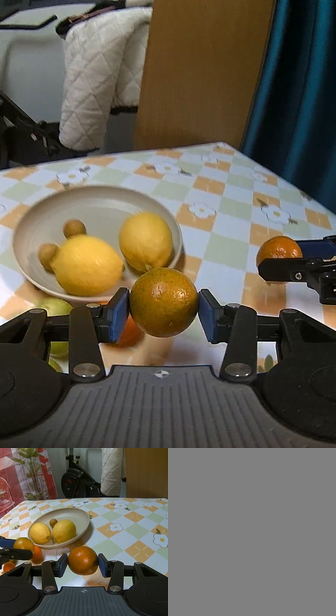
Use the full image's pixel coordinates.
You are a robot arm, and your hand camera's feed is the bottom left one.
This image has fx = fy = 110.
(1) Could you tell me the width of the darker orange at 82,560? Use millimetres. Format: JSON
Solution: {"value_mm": 37}
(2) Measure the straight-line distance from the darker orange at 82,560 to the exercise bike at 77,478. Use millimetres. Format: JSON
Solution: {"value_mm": 1244}
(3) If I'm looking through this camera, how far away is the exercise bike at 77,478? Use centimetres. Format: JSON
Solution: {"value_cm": 119.5}
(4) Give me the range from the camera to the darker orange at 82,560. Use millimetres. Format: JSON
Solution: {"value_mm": 128}
